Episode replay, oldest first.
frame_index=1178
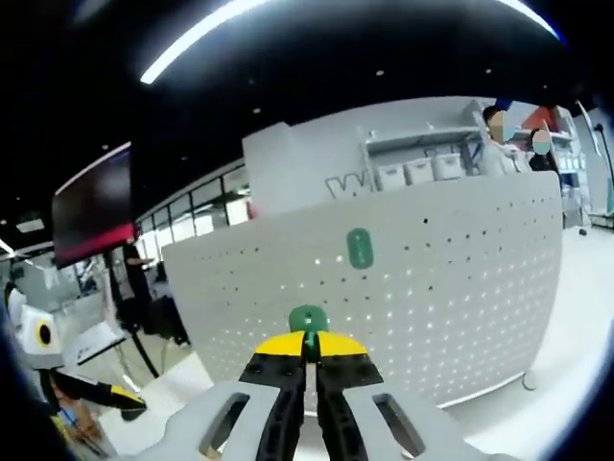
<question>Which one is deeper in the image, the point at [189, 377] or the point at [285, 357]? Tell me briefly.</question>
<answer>It's the point at [189, 377].</answer>
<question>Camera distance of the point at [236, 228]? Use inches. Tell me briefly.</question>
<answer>It's 10.3 in away.</answer>
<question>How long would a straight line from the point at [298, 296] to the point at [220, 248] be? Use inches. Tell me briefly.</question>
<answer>Somewhere around 5.2 in.</answer>
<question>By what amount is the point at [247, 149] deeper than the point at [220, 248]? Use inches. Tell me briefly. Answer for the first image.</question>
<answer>98.7 in, approximately.</answer>
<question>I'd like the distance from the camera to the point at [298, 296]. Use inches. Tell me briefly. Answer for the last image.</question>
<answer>It's about 9.8 in away.</answer>
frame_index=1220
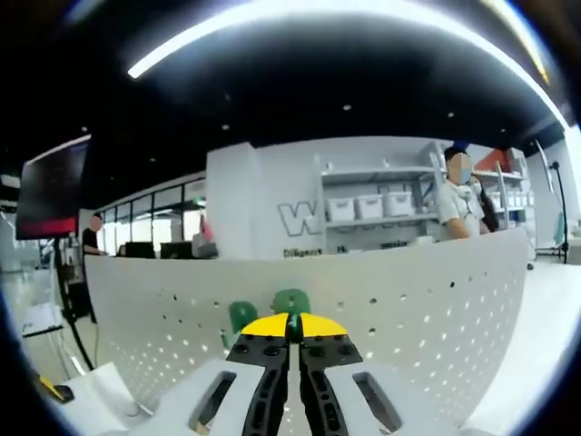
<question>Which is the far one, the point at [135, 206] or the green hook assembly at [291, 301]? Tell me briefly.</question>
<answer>The point at [135, 206], by depth.</answer>
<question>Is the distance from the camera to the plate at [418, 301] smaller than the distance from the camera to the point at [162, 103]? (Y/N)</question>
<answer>Y</answer>
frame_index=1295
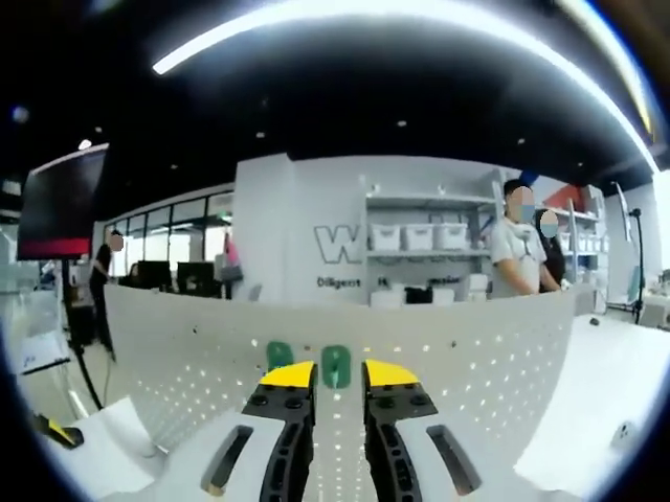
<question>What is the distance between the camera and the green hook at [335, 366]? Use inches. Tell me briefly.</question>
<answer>The depth is 7.0 in.</answer>
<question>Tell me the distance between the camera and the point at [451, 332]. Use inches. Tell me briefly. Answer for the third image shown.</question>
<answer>That's 6.7 in.</answer>
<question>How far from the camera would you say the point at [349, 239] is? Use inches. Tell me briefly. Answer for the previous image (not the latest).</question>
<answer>Its depth is about 96.7 in.</answer>
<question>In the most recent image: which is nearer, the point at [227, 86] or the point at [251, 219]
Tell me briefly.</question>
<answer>The point at [227, 86], I think.</answer>
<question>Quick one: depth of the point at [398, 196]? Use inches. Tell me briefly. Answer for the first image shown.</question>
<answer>7.8 in.</answer>
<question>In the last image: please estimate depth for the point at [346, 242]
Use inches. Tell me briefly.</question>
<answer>It's 105.1 in away.</answer>
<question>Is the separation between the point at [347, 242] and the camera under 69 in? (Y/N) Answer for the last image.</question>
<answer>N</answer>
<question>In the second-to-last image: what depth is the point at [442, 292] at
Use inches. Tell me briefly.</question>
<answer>It's about 4.8 in away.</answer>
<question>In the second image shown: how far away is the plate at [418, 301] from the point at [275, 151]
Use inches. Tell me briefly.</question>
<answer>The distance is about 115.3 in.</answer>
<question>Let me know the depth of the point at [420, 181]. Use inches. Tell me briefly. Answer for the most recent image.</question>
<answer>That's 101.7 in.</answer>
